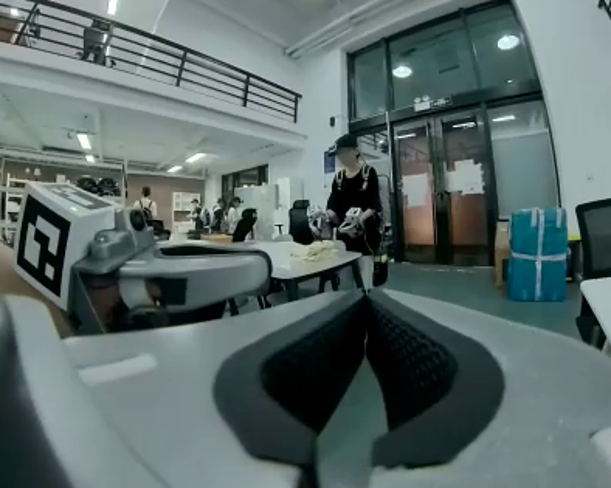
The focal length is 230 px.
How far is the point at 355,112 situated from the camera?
4.03 metres

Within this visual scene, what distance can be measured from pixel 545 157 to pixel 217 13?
606.7 cm

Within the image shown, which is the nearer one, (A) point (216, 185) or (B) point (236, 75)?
(B) point (236, 75)

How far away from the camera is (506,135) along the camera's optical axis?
222.4 cm

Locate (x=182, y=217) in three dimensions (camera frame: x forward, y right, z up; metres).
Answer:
(7.443, -3.954, 0.674)

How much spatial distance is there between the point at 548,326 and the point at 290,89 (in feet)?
18.54

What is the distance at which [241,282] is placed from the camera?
0.17 meters

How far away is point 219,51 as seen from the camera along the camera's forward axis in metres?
3.31

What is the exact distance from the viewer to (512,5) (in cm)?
140.8

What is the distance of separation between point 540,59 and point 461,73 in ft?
4.15

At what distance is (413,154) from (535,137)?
6.254 ft

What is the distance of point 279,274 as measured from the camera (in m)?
1.11

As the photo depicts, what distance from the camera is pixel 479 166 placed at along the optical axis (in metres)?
2.58

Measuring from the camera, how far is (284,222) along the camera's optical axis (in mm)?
4818

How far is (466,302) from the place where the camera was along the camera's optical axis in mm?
2003

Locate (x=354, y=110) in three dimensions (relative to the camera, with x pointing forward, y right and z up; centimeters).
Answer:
(402.9, 89.0, 260.8)

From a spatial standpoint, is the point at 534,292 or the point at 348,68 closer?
the point at 534,292

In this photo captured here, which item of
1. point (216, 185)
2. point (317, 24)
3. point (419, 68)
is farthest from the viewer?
point (216, 185)

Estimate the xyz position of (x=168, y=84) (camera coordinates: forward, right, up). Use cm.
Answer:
(276.9, -213.3, 210.3)

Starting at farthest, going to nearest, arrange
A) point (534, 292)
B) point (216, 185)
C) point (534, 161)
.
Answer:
point (216, 185) > point (534, 161) > point (534, 292)

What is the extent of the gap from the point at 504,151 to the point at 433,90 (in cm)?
157.0

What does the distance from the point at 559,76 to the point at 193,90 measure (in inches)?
206.14

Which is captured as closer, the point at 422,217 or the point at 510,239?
the point at 510,239
